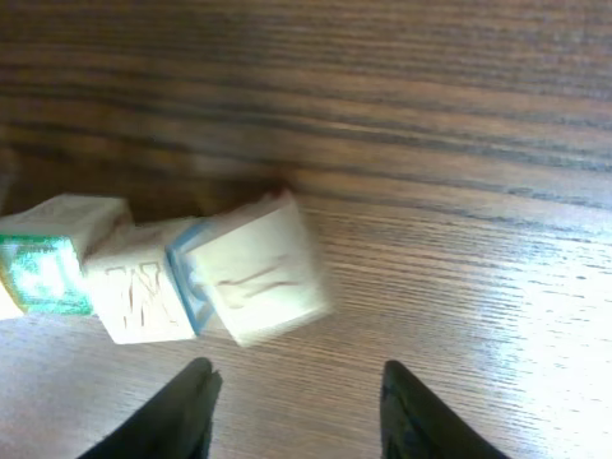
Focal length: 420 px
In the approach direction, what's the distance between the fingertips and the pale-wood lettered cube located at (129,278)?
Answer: 3.3 cm
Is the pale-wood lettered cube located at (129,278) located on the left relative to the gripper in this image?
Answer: yes
